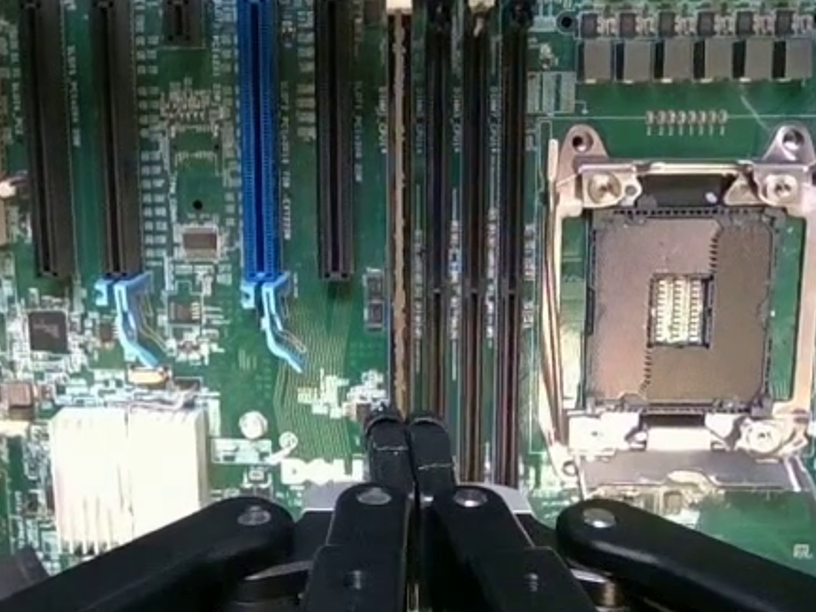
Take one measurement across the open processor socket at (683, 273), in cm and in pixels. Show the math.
True size ≈ 8.5 cm
Opposite edges: (676, 470), (688, 163)
Size in pixels = √((688 − 676)² + (470 − 163)²) = 307 px
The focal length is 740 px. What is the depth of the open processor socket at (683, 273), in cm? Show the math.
Distance = focal length × true size ÷ size in pixels = 740 × 8.5 ÷ 307 = 20.5 cm
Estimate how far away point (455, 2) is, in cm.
18.4
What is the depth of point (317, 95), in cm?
20.3
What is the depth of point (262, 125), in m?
0.20
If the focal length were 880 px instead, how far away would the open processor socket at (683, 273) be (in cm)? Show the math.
Distance = focal length × true size ÷ size in pixels = 880 × 8.5 ÷ 307 = 24.4 cm
